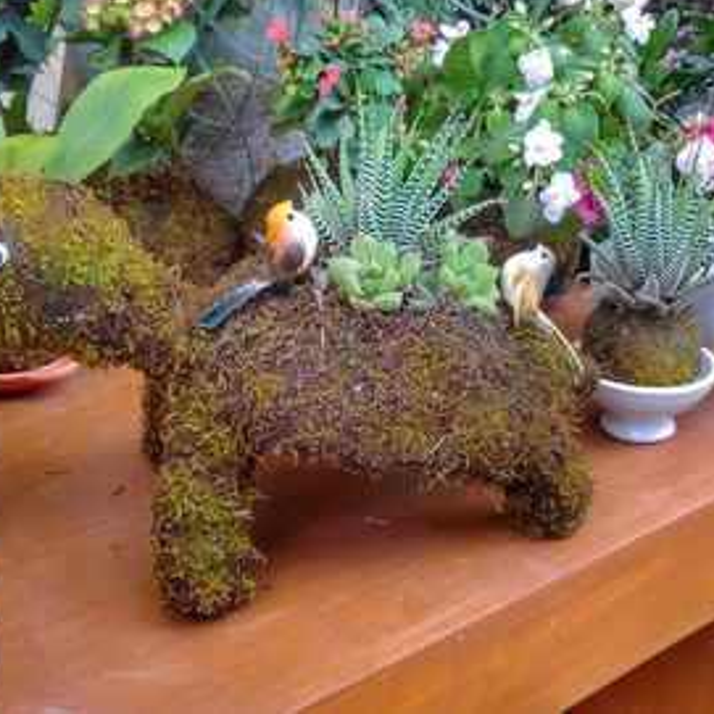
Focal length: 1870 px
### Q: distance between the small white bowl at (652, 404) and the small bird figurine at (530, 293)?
166 millimeters

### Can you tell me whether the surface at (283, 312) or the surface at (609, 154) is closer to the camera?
the surface at (283, 312)

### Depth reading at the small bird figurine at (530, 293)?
1110 millimeters

